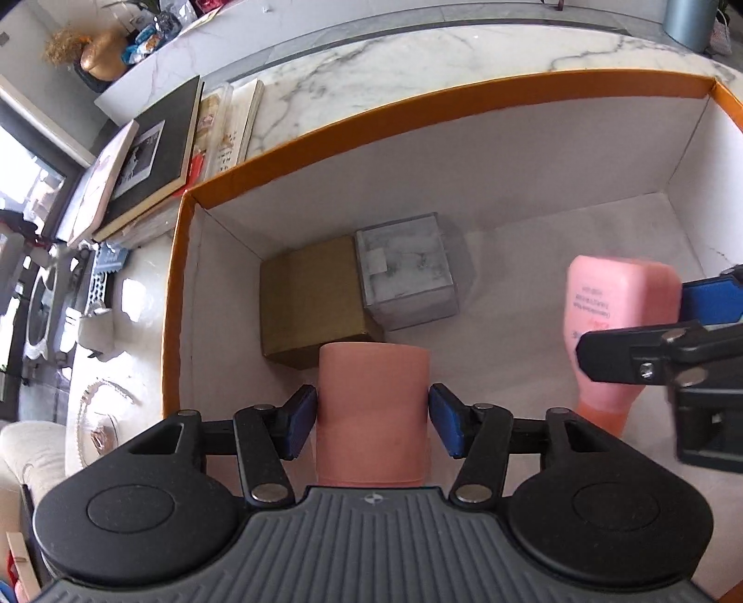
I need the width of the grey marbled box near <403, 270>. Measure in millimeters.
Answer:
Somewhere near 44 millimeters.
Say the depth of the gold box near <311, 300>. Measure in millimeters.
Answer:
The gold box near <311, 300> sits about 176 millimeters away.
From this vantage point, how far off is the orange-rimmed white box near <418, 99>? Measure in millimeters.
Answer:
Roughly 115 millimeters from the viewpoint.
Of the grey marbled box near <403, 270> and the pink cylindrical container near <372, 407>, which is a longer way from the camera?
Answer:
My answer is the grey marbled box.
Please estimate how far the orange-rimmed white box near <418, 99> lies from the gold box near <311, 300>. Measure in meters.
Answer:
Around 0.109 meters, point to point.
